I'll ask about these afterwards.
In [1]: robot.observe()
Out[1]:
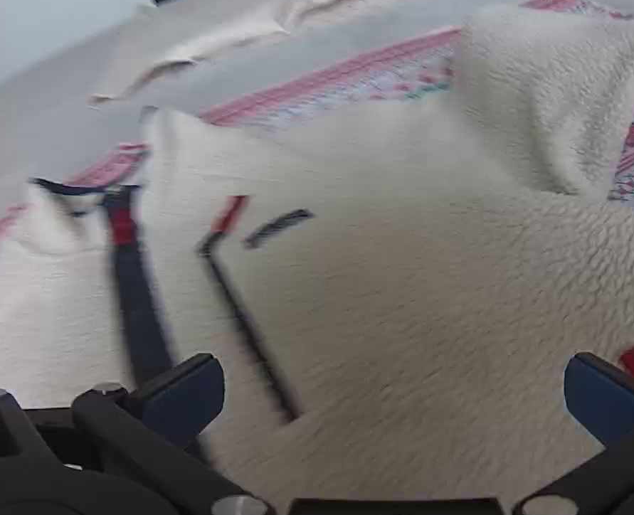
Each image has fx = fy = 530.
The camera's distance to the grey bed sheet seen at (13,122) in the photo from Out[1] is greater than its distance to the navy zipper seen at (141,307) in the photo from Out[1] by 47.6cm.
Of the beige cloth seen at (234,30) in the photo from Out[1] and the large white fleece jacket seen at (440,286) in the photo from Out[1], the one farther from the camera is the beige cloth.
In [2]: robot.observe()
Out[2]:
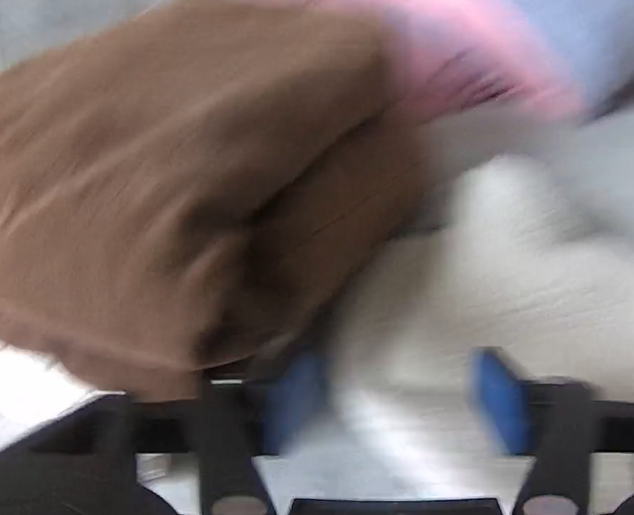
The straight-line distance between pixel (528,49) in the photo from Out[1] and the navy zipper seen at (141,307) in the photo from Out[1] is 29.6cm.
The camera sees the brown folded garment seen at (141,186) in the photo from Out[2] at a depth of 18.0cm.
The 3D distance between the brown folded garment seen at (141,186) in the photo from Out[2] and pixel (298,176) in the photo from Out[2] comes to 8.1cm.
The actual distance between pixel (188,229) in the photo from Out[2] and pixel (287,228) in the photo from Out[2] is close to 5.7cm.
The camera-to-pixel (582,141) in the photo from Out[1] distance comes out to 26.7cm.
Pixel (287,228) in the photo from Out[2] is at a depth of 21.7cm.
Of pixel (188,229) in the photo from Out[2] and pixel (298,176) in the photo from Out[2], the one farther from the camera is pixel (298,176) in the photo from Out[2].
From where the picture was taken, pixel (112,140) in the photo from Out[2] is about 21.5cm away.
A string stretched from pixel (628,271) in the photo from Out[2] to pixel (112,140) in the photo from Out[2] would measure 27.2cm.
